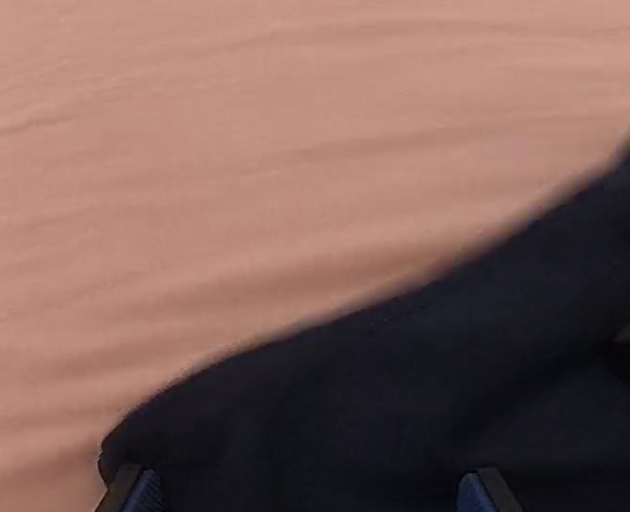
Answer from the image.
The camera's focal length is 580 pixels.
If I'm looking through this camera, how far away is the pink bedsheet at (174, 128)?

18.2cm

